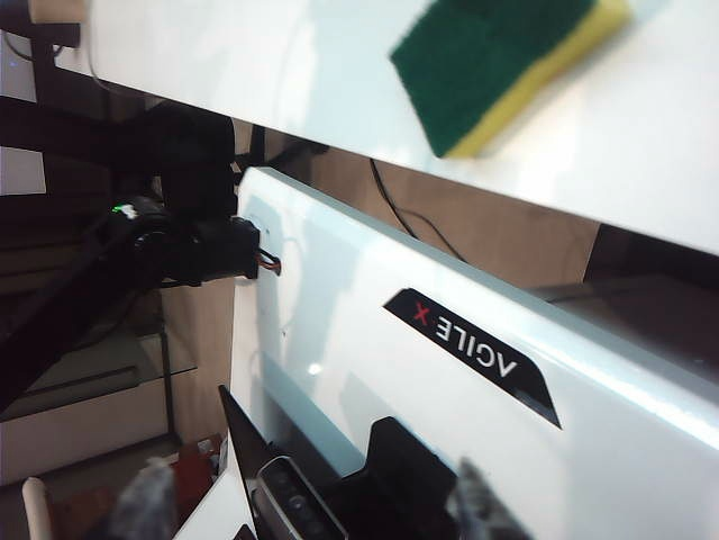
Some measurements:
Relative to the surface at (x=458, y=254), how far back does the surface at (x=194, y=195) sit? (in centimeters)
about 39.4 centimeters

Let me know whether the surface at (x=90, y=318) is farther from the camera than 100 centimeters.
nope

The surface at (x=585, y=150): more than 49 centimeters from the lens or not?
nope

